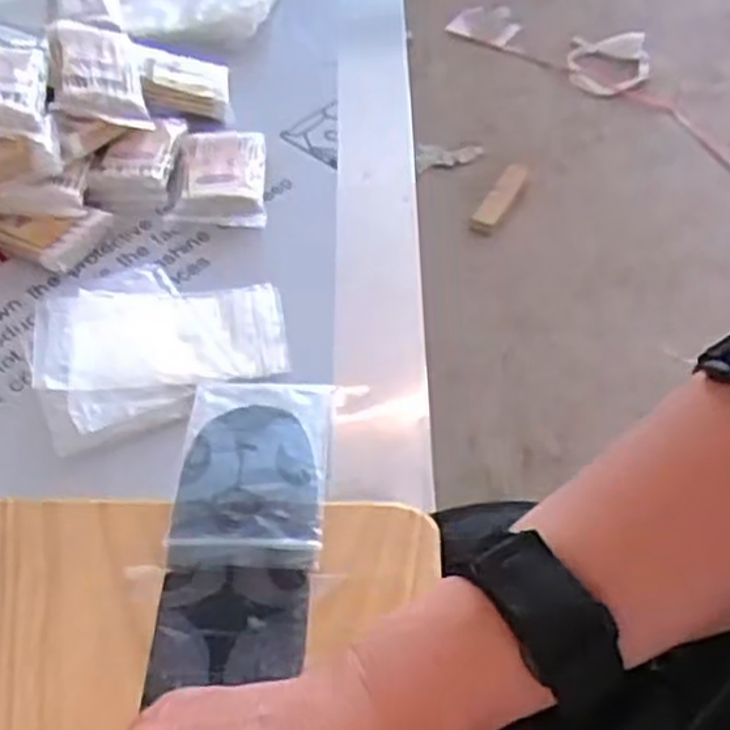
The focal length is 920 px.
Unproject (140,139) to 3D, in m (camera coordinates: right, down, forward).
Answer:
(-0.149, -0.149, 0.613)

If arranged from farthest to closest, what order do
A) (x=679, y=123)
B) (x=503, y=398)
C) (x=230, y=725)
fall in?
(x=679, y=123) → (x=503, y=398) → (x=230, y=725)

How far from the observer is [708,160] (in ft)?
4.582

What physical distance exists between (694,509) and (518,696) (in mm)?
74

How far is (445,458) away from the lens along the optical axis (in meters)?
1.080

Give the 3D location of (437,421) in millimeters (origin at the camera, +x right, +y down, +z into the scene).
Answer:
(84, 68, 1092)

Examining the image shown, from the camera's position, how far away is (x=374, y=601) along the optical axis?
1.167ft

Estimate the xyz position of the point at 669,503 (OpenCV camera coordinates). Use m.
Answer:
(0.089, 0.041, 0.277)

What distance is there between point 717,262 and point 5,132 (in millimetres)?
954

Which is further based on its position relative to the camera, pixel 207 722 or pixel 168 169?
pixel 168 169

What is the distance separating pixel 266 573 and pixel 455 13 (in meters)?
1.509

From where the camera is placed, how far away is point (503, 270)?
1248mm

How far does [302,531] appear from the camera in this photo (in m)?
0.378

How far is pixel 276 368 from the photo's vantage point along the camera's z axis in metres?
0.511

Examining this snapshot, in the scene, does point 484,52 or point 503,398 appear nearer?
point 503,398

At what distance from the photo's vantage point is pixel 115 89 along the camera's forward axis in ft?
1.985

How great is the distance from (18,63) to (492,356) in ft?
2.298

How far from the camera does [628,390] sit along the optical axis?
44.51 inches

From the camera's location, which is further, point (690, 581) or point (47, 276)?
point (47, 276)

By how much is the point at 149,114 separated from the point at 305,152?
4.29 inches

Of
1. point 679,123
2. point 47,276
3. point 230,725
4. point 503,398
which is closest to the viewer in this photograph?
point 230,725

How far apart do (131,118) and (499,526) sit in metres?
0.374

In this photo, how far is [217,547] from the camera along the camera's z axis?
37.1 centimetres
